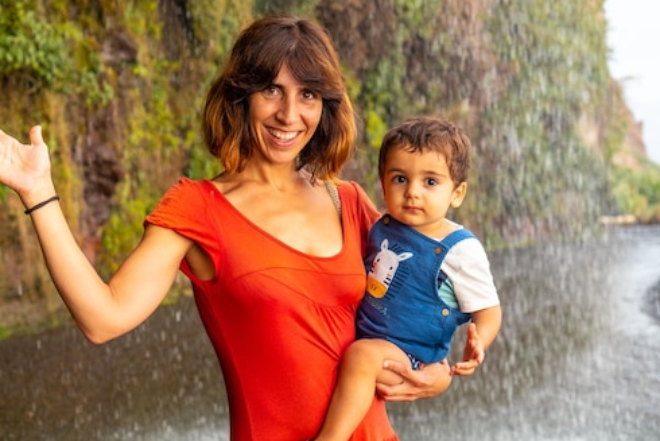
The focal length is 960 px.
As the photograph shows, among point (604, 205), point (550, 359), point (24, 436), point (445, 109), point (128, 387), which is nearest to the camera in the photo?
point (24, 436)

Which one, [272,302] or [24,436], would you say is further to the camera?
[24,436]

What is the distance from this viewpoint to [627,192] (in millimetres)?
22912

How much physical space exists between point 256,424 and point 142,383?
480 cm

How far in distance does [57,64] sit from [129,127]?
5.14 ft

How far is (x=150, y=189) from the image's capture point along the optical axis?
33.6 ft

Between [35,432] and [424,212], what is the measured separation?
405 cm

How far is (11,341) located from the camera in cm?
773

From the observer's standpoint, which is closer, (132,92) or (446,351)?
(446,351)

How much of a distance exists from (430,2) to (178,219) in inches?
538

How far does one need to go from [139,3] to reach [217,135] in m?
8.53

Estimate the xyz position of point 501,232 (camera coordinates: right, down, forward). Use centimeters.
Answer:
(295, 21, 1663)

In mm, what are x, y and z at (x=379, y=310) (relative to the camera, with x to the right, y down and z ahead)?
(106, 195, 2094)

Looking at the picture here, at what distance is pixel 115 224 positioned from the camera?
958 centimetres

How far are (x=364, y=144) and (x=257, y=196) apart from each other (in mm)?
11934

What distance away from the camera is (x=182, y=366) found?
23.1ft

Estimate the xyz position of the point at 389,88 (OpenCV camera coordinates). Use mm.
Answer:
(894, -1969, 14389)

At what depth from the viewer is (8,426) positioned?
18.3 feet

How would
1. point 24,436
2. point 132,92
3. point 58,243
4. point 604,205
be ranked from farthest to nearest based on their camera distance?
point 604,205
point 132,92
point 24,436
point 58,243

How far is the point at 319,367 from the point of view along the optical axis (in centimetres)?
196

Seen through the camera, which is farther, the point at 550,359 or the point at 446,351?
the point at 550,359

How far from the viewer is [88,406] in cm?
598

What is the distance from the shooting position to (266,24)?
6.33 ft
